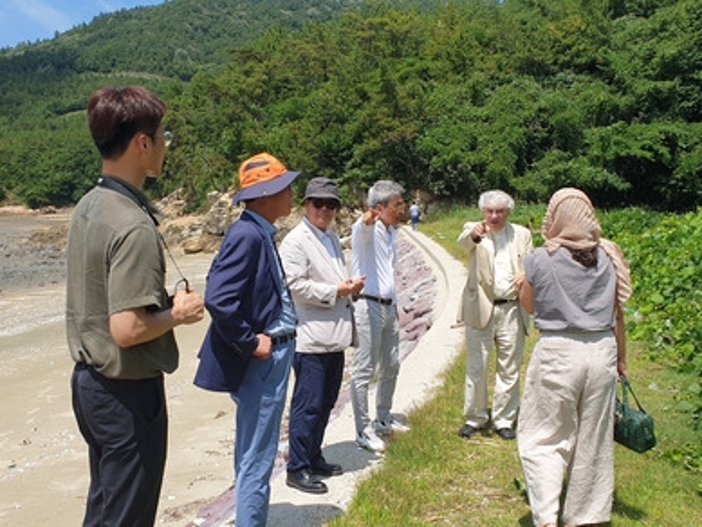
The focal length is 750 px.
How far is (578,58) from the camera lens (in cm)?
3876

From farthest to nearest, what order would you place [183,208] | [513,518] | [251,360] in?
[183,208], [513,518], [251,360]

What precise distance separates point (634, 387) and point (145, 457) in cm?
516

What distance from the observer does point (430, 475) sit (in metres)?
4.61

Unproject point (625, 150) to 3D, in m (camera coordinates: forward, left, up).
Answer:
(30.98, -11.26, 4.63)

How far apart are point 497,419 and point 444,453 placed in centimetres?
57

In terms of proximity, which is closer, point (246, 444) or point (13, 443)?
point (246, 444)

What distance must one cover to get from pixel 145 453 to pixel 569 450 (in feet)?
6.83

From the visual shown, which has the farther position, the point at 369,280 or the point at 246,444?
the point at 369,280

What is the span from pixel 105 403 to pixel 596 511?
2.41 meters

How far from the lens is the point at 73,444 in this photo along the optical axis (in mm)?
8090

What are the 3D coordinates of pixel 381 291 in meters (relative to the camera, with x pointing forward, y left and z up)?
(5.22, -0.21, -0.19)

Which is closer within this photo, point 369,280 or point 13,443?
point 369,280

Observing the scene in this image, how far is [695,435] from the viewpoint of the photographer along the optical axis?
5.14 meters

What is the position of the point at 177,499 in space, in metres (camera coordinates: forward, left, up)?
(6.00, 1.38, -1.87)

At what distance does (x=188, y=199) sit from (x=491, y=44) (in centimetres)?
2272

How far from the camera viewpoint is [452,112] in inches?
1440

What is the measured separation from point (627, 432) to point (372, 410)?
2.54m

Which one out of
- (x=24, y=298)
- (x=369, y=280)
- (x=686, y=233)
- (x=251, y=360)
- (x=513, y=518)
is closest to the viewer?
(x=251, y=360)

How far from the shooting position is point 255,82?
48.4m

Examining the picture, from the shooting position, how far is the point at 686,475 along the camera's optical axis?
15.0 feet

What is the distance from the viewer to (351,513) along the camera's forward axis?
4004mm

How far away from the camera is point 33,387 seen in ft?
36.8
